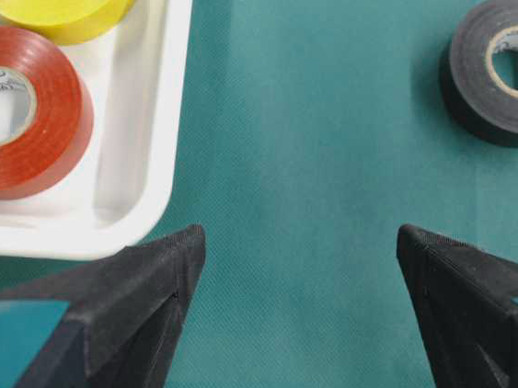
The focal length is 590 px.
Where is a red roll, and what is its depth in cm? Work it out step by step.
Position in the image: (39, 157)
Endpoints: (44, 39), (44, 188)
Size in pixels = 188 - 39 = 149 px
Actual size ≈ 6.6 cm
Distance from the camera = focal length * actual size / size in pixels = 590 * 6.6 / 149 = 26.1 cm
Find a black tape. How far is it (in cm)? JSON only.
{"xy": [507, 119], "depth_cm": 26.1}
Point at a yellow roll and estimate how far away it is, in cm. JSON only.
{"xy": [67, 21], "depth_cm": 26.0}
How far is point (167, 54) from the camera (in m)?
0.236
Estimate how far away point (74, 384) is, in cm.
8.9
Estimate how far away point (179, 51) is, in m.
0.238
